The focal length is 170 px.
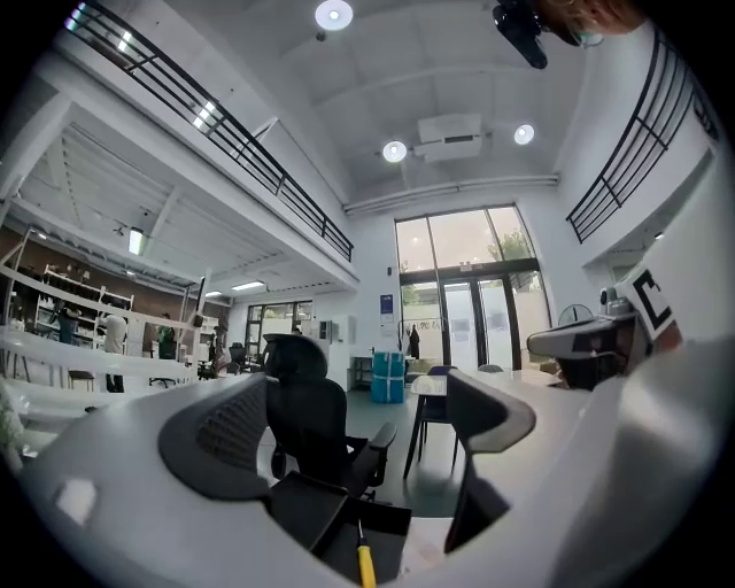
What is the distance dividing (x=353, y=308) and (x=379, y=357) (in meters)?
1.78

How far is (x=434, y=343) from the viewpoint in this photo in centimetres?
378.7

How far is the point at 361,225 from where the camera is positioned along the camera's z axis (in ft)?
16.96

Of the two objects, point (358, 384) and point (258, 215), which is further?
point (358, 384)

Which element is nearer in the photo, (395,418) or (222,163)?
(222,163)

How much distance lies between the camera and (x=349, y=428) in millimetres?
1903

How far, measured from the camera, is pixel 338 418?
47.8 centimetres

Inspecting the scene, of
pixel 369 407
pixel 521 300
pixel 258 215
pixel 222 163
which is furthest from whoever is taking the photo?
pixel 521 300

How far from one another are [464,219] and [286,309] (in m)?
6.29

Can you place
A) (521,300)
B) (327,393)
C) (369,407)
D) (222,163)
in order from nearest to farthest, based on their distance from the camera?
(327,393)
(222,163)
(369,407)
(521,300)

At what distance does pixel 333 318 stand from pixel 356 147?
15.173 feet

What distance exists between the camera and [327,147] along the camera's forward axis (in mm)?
3694

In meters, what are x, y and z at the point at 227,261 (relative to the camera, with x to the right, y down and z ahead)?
(-2.913, -0.647, 3.168)

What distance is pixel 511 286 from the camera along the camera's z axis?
351.5cm

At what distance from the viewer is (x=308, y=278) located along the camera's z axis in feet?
14.71

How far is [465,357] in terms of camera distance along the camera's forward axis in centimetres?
352.2

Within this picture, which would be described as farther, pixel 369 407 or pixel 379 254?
pixel 379 254

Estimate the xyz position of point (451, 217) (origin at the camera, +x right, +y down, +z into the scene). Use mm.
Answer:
(2577, -2138, 4488)

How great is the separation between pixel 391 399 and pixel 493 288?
3.48 metres

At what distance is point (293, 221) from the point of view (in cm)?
230.4

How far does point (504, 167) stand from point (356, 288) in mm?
5772

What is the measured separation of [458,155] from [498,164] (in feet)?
5.71

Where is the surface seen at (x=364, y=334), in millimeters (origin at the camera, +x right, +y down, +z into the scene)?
(39, 1075, 4185)
